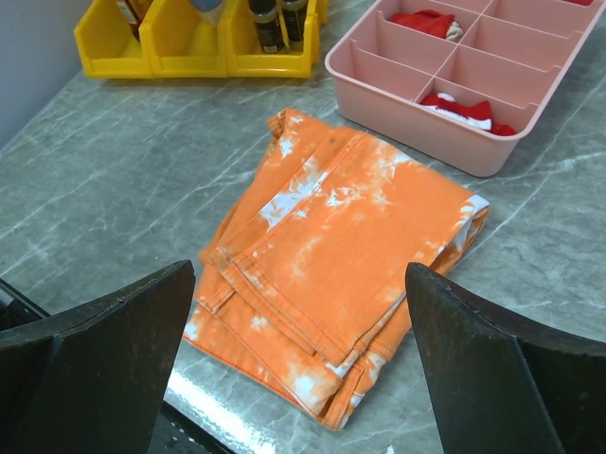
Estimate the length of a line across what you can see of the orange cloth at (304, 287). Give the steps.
Physical size: about 28.1 cm
Edges: (251, 376), (392, 146)
Size in pixels = sqrt((392 - 251)^2 + (376 - 146)^2) = 270 px
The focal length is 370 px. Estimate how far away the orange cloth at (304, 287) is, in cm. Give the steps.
Distance from the camera = focal length * physical size / size in pixels = 370 * 28.1 / 270 = 38.5 cm
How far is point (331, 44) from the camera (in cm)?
56.6
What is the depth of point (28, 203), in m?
0.52
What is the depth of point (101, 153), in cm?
53.9
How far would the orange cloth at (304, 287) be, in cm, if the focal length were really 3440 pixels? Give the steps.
Distance from the camera = focal length * physical size / size in pixels = 3440 * 28.1 / 270 = 358.0 cm
